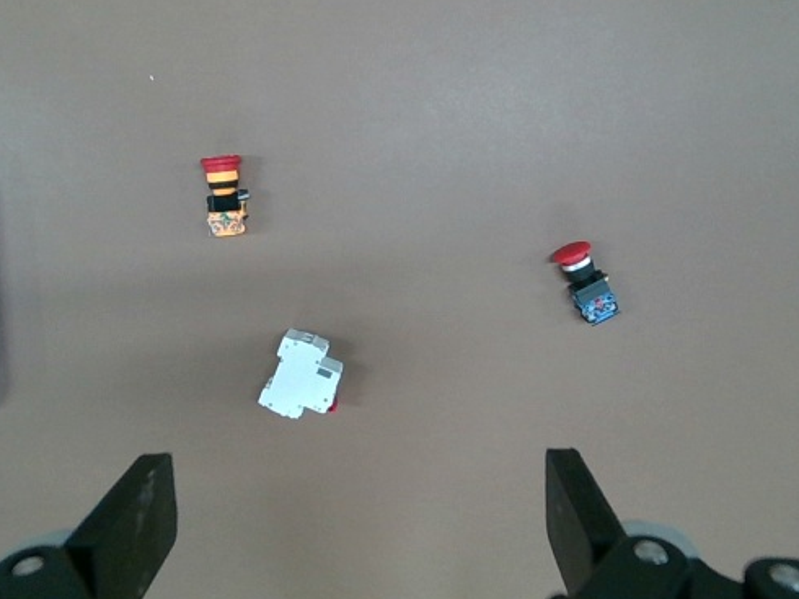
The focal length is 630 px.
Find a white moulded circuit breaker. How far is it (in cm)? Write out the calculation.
Position in the image: (305, 381)
Edge pixels: (290, 417), (321, 337)
Span in the image = sqrt((321 - 290)^2 + (417 - 337)^2) = 86 px
True span ≈ 8.3 cm
Depth = focal length * true span / span in the image = 630 * 8.3 / 86 = 60.8 cm
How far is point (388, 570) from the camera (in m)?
0.678
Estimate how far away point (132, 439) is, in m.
0.662
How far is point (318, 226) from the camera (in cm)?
63.9
